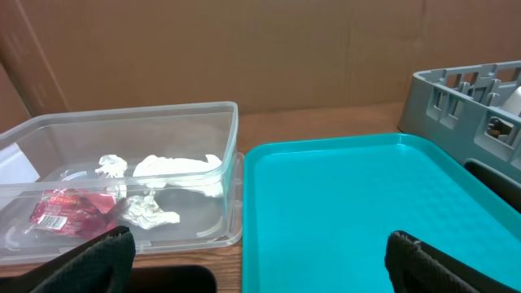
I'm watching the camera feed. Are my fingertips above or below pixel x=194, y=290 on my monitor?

Above.

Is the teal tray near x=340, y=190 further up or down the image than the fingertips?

Up.

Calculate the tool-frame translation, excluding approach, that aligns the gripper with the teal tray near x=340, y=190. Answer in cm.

Right 10.7cm, down 13.7cm.

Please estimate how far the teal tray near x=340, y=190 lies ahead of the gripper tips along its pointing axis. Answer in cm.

About 22.3cm.

